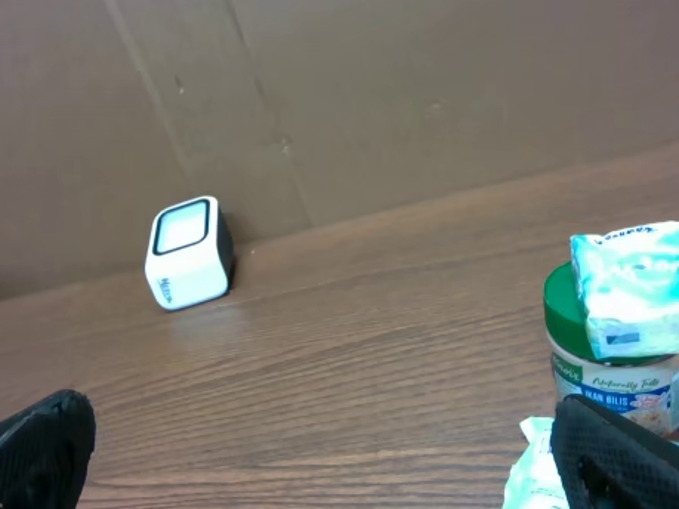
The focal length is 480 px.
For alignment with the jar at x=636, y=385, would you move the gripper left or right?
right

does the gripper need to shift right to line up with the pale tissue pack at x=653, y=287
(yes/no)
yes

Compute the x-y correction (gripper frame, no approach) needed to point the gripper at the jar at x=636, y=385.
right: 14.1 centimeters and down: 7.9 centimeters

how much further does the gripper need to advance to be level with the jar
~9.9 centimeters

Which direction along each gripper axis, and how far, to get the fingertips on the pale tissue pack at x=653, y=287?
right: 13.6 centimeters, down: 2.9 centimeters and forward: 10.2 centimeters

